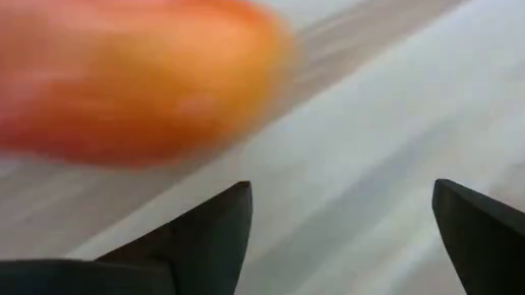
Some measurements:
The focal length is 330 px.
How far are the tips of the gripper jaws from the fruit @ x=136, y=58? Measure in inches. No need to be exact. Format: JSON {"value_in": 4}
